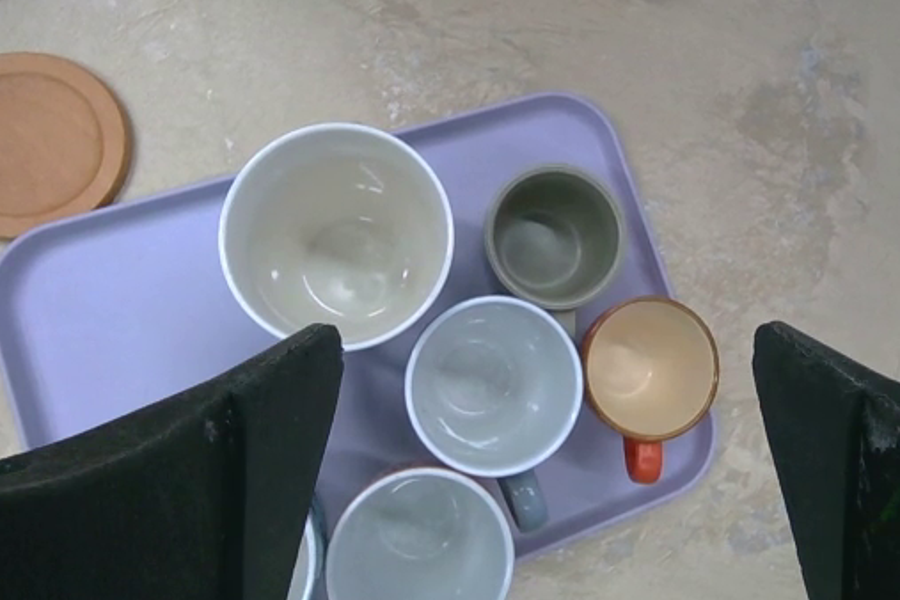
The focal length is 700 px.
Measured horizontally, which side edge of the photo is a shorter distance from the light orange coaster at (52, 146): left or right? left
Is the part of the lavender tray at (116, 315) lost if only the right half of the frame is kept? yes
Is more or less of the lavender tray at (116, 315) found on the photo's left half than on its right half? more
